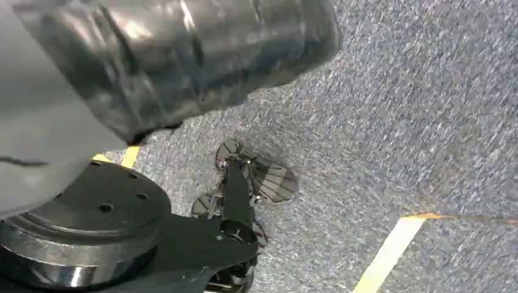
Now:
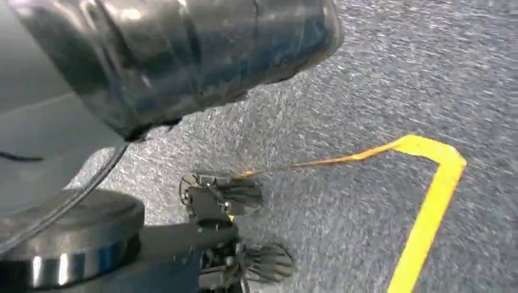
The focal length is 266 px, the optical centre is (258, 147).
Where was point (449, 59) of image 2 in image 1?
out of view
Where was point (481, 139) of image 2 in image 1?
out of view
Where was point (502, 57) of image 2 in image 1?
out of view
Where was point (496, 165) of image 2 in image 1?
out of view
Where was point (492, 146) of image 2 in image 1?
out of view
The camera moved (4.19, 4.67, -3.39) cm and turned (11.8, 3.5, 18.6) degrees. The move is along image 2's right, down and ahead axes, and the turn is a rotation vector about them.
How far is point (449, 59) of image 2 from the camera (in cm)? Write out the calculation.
In image 1: out of view, so can't triangulate
Depth by eye ≈ 32.4 cm
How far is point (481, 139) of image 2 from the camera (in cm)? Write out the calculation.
In image 1: out of view, so can't triangulate
Depth by eye ≈ 33.6 cm
